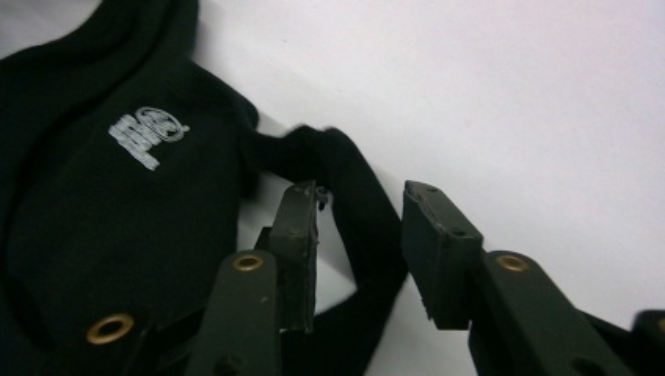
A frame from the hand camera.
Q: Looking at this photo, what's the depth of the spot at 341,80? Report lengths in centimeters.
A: 17.2
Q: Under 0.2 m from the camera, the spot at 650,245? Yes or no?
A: yes
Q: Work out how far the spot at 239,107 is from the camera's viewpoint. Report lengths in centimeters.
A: 14.8
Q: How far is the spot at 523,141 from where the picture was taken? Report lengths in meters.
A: 0.160
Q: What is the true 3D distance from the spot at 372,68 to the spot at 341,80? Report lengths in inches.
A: 0.7
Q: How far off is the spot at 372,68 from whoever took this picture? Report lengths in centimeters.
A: 17.6
